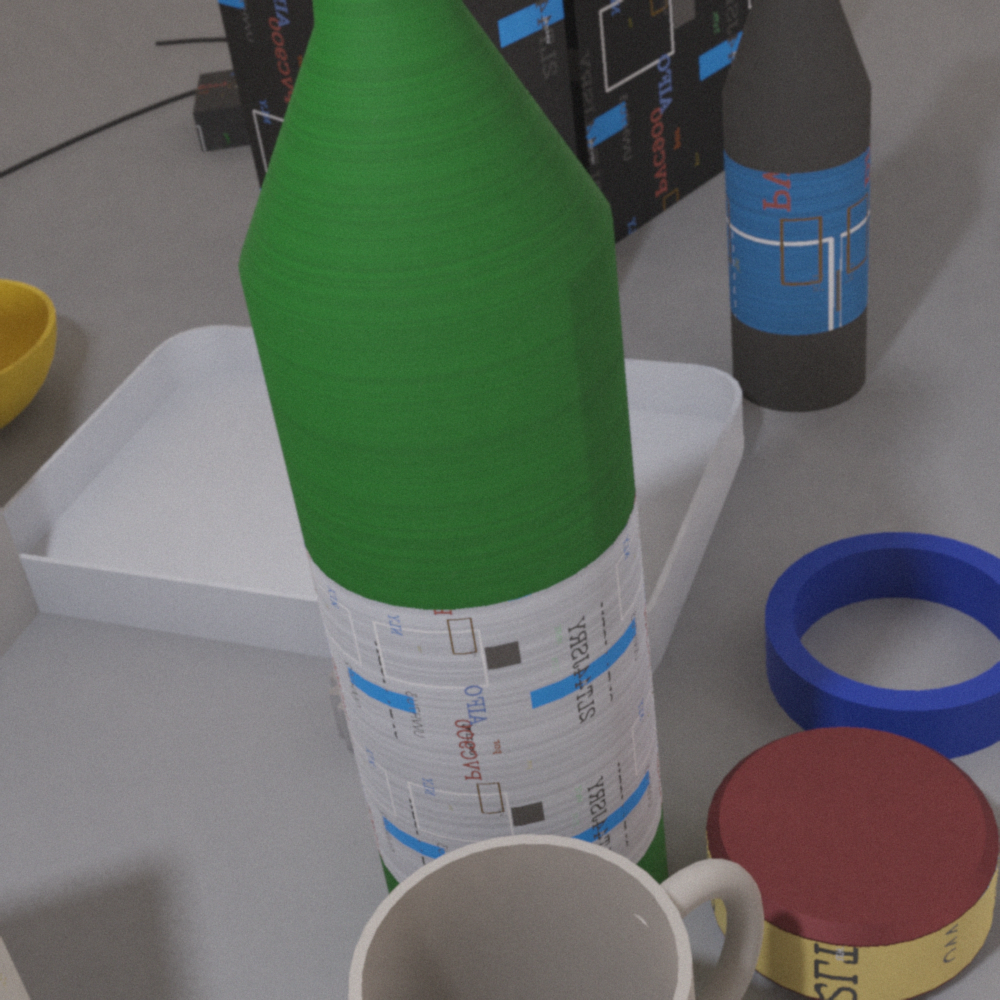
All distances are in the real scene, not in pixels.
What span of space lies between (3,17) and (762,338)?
867mm

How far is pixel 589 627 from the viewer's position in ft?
1.313

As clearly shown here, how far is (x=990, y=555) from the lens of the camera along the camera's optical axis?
577 millimetres

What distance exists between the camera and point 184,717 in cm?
59.4

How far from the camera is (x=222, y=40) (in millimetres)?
1191

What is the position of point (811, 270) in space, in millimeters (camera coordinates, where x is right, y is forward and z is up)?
(130, 666, 96)

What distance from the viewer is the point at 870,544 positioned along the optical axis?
0.590 metres

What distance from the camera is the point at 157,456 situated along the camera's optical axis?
0.736 m

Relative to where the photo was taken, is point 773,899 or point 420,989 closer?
point 420,989

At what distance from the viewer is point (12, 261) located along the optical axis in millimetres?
930

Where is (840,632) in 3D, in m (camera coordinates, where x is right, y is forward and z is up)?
(0.126, 0.589, -0.049)

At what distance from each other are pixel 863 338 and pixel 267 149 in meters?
0.307

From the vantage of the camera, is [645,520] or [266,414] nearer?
[645,520]

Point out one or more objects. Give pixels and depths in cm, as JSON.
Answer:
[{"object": "can", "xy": [859, 862], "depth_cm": 45.8}]

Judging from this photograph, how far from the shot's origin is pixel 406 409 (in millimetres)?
350

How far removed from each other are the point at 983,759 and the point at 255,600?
0.269m

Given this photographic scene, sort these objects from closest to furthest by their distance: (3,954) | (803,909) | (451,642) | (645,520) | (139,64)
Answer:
(451,642) < (3,954) < (803,909) < (645,520) < (139,64)

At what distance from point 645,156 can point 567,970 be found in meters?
0.528
